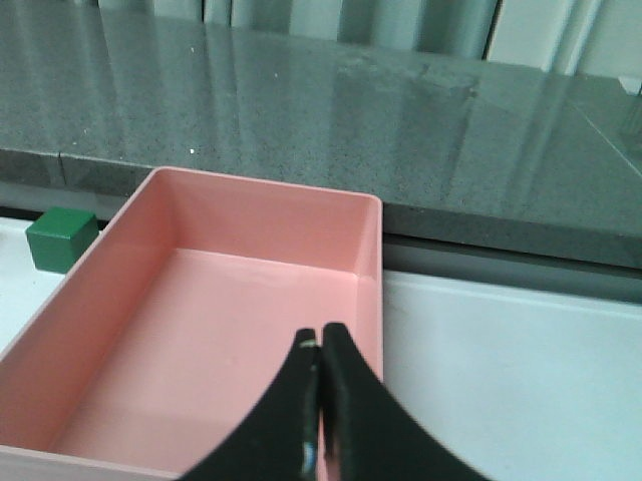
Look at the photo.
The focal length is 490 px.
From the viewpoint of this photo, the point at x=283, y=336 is 18.5 in away.
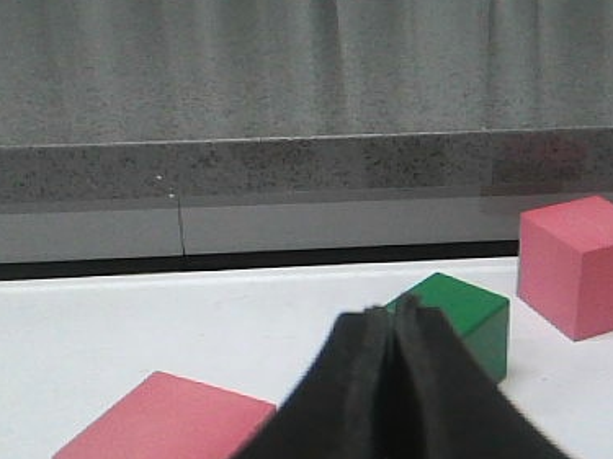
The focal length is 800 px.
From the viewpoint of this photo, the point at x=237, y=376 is 18.1 in away.
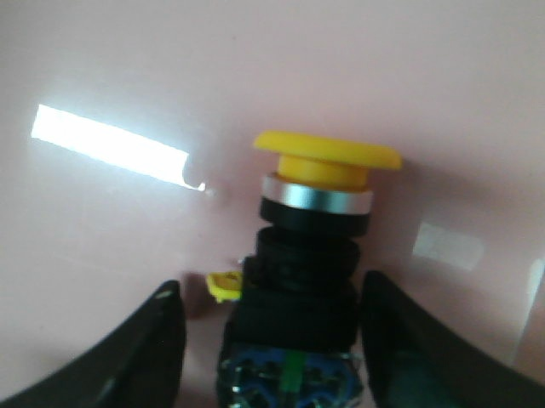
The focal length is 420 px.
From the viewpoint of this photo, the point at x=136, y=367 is 3.6 in away.
